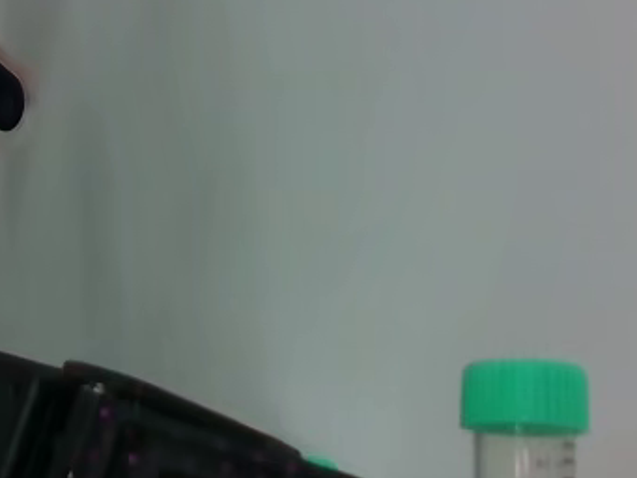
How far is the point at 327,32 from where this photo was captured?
1.957 ft

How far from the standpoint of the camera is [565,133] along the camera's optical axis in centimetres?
47.1

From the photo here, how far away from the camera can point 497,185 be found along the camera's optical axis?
0.501 meters

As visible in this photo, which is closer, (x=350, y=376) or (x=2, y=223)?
(x=350, y=376)

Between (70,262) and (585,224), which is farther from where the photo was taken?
(70,262)

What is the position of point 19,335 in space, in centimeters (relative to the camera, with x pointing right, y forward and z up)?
(-25.0, 93.0, -8.0)

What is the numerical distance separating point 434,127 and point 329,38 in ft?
0.312

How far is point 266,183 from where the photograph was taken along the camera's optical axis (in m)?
0.643

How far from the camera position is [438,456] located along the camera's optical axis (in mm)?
534

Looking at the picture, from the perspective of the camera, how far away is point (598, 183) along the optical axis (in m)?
0.459

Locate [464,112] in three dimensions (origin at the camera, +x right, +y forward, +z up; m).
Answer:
(0.065, 0.518, 0.056)

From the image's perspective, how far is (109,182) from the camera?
0.794 m

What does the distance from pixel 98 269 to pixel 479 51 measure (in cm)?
39.2

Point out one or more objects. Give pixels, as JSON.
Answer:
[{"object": "tube", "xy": [525, 469]}]

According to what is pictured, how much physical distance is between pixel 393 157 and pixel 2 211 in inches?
19.70

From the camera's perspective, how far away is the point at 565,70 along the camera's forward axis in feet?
1.549

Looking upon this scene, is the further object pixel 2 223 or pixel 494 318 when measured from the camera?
pixel 2 223

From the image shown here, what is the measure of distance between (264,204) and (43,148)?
0.994 ft
